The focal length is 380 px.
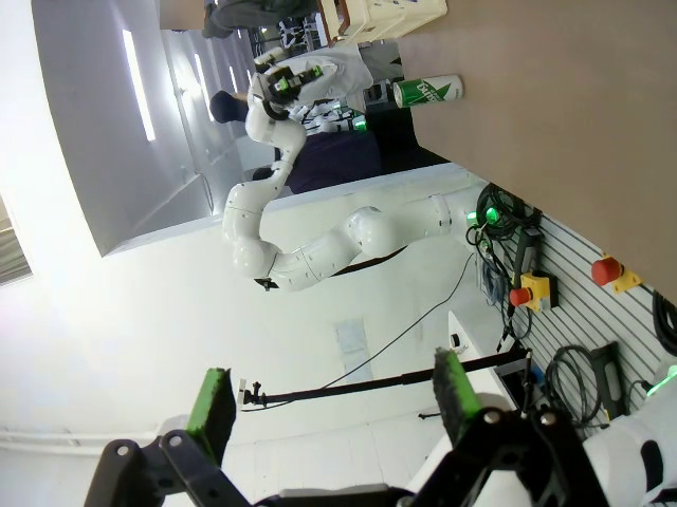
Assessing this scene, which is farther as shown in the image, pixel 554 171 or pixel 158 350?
pixel 158 350

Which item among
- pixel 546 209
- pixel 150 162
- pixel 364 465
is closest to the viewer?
pixel 546 209

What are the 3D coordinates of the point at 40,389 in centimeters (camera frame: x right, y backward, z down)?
(-257.9, -241.7, 111.4)

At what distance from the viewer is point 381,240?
3.133 ft

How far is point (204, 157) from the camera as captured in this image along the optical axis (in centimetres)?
396.8

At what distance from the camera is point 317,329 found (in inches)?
89.28

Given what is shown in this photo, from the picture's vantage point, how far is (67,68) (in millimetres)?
1739

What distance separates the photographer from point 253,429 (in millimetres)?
2734

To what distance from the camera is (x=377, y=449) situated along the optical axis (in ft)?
8.43

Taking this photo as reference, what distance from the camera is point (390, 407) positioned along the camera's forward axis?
2696mm

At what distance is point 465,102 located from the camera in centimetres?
68.1

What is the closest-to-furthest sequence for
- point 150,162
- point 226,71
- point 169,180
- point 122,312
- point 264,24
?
point 264,24, point 122,312, point 150,162, point 169,180, point 226,71

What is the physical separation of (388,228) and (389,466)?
7.055 ft

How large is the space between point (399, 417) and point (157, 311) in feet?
6.38

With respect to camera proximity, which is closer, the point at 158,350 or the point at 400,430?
the point at 158,350

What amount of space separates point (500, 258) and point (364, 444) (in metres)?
2.15

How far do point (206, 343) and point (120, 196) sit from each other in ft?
3.91

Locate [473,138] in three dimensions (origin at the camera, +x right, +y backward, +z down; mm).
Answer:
(271, -700, -245)

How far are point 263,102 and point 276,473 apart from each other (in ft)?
8.50

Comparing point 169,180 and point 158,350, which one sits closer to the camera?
point 158,350

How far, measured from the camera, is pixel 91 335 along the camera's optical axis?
2203mm

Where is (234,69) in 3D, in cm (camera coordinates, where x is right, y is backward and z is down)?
(-154.4, -498.4, -285.0)

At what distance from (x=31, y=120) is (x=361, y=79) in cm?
196.2
